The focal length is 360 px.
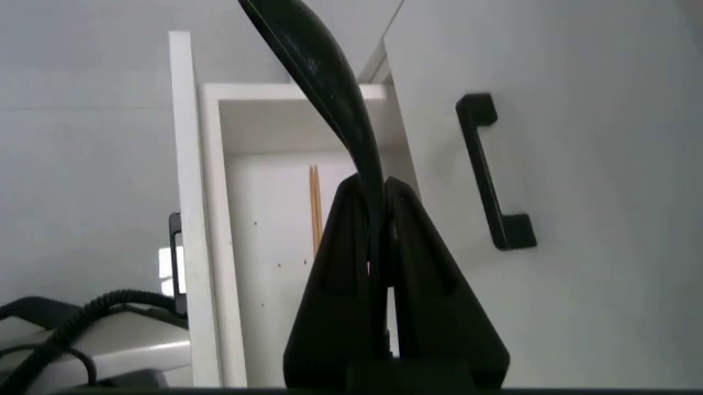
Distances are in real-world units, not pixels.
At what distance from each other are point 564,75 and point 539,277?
114mm

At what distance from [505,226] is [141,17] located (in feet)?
3.238

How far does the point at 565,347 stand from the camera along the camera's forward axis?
7.76 inches

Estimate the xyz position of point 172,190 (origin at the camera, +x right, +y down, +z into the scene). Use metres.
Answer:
(-0.382, -0.016, 0.775)

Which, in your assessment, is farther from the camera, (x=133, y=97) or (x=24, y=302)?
(x=133, y=97)

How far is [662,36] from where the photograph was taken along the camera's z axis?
13.9cm

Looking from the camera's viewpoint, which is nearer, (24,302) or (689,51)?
(689,51)

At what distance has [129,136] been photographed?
0.785 m

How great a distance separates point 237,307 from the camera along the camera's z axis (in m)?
0.295

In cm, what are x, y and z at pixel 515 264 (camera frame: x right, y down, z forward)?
(10.7, 4.2, 22.6)

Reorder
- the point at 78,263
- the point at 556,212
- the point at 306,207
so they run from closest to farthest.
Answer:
the point at 556,212
the point at 306,207
the point at 78,263

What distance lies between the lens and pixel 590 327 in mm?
181

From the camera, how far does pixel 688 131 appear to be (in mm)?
134

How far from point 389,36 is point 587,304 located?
28.7 centimetres

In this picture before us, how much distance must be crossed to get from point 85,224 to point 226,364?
2.086 feet

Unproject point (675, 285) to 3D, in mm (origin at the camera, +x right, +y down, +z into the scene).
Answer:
(134, 36, 145)

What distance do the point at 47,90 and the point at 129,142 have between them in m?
0.214

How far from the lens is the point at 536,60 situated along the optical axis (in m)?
0.196

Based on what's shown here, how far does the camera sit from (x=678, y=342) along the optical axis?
0.478 feet

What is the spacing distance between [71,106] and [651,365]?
1.007 metres

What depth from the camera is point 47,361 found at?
0.451 meters

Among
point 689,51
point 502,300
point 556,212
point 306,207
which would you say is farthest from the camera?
point 306,207

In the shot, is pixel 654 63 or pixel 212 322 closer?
pixel 654 63
